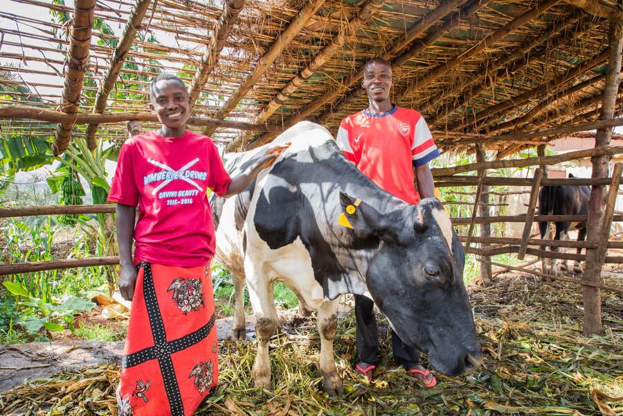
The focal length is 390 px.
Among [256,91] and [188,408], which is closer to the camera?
[188,408]

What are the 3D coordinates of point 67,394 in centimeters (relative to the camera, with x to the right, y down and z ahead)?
(-171, 130, 272)

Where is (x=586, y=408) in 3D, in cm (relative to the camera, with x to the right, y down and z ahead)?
(180, 130, 254)

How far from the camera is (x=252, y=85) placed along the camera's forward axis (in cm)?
373

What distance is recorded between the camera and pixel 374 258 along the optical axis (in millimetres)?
2162

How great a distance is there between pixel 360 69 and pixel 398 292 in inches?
103

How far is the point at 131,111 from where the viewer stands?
4.20 m

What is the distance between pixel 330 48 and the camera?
3264 millimetres

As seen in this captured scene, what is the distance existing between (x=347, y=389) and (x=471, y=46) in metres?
3.18

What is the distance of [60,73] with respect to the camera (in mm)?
3248

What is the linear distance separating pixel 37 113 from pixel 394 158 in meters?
3.03

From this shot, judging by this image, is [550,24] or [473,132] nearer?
[550,24]

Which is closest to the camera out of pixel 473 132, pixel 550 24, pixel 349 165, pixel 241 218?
pixel 349 165

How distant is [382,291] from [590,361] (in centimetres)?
236

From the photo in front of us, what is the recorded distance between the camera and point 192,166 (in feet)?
7.41

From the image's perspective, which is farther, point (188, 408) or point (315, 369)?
point (315, 369)

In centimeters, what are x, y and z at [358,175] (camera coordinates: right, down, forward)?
(29, -20, 241)

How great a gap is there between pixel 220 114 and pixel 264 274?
2427 millimetres

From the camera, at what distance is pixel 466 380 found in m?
2.92

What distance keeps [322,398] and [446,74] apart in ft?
11.4

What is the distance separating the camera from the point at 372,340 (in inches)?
122

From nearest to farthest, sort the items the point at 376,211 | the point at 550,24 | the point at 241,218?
the point at 376,211
the point at 241,218
the point at 550,24

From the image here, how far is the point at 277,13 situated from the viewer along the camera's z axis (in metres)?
2.91
